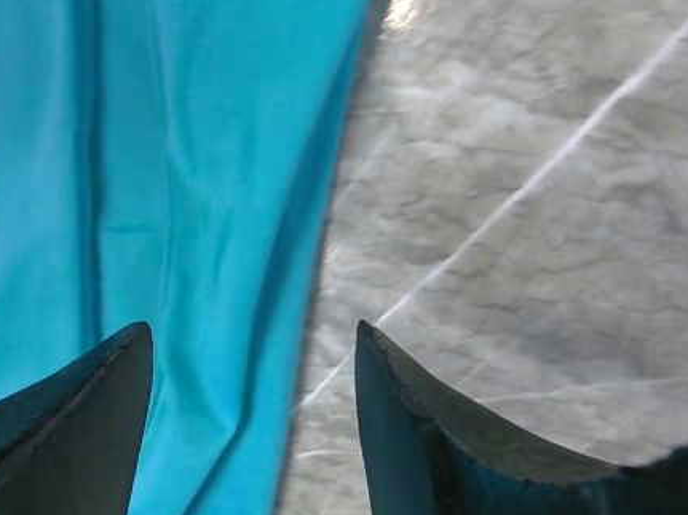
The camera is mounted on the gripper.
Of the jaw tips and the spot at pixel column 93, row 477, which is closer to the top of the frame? The jaw tips.
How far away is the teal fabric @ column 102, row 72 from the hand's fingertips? 132 mm.
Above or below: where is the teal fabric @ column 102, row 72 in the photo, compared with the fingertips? Above.
